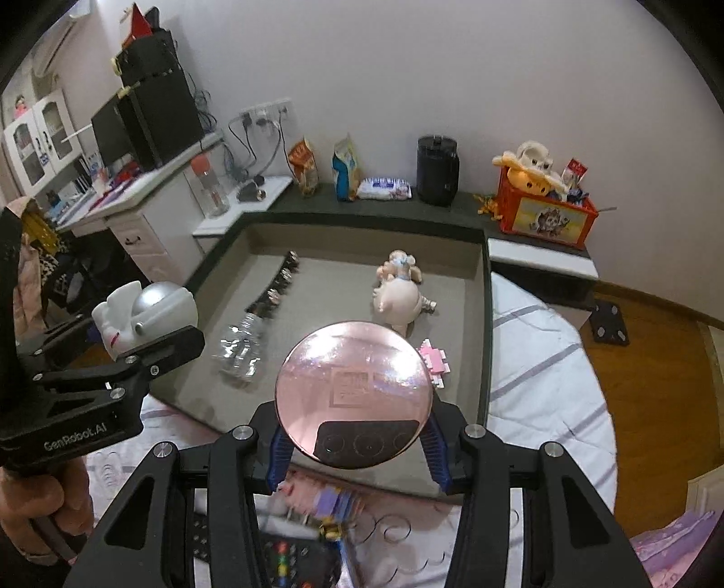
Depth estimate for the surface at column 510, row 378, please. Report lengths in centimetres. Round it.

21 cm

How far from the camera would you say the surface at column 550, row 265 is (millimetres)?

690 mm

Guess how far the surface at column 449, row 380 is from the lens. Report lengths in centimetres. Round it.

21 cm

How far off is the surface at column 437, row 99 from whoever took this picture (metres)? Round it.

0.70 m

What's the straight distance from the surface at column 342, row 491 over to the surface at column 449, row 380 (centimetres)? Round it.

12 cm

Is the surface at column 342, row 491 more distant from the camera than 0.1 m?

yep

